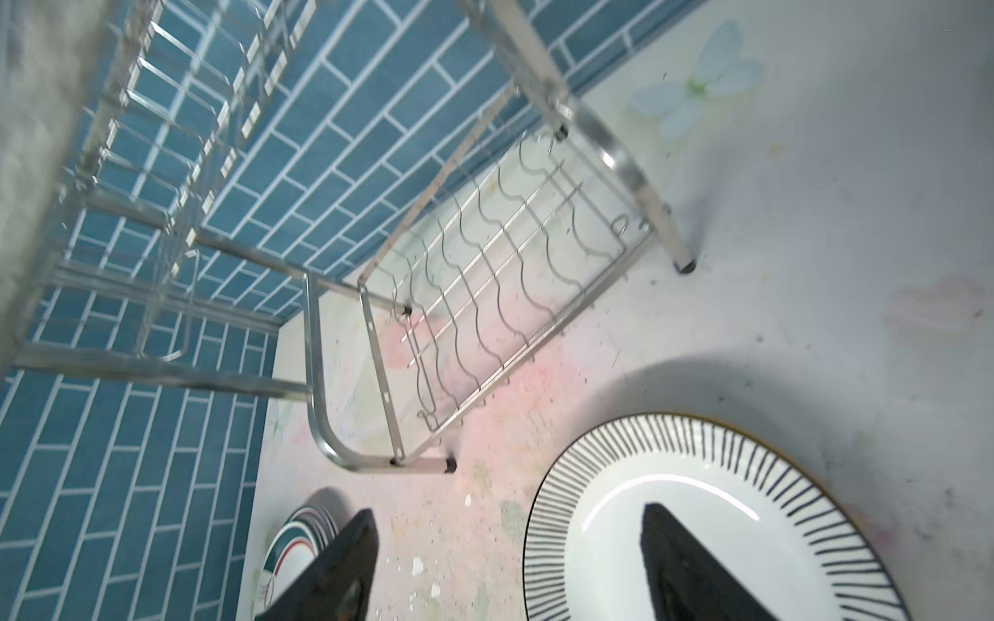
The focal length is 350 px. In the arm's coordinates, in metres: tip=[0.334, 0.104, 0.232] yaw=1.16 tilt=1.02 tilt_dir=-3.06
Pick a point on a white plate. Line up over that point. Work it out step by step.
White plate: at (768, 522)
Spot straight below the gripper: (679, 494)
Offset right in the image ≈ 0.047 m
Offset up in the image ≈ -0.013 m
Image right, in the arm's axes = (cos(yaw), sin(yaw)) = (cos(1.16), sin(1.16)) = (0.399, 0.917)
Image up, in the arm's axes = (-sin(yaw), cos(yaw)) = (-0.917, 0.399)
Move = offset right × image right + offset up × image up = 0.047 × (0.399, 0.917) + (-0.013) × (-0.917, 0.399) = (0.031, 0.038) m
Goal = tip + move = (0.334, 0.104) + (0.031, 0.038) = (0.365, 0.142) m
Length of the move = √(0.031² + 0.038²) = 0.049 m
Lined up before moving (within 0.02 m)? 0.049 ≥ 0.02, so no
